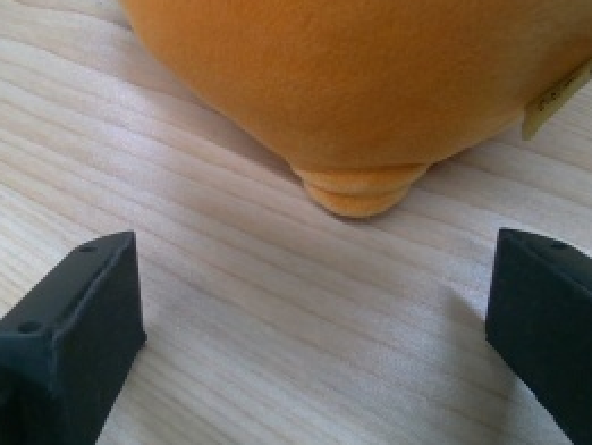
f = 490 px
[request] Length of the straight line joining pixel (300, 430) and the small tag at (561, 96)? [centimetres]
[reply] 7.5
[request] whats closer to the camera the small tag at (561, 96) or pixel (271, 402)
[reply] small tag at (561, 96)
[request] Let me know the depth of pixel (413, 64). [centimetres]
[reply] 7.6
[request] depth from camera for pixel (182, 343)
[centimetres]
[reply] 10.5
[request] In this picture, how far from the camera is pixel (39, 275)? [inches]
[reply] 4.4
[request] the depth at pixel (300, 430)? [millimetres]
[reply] 98
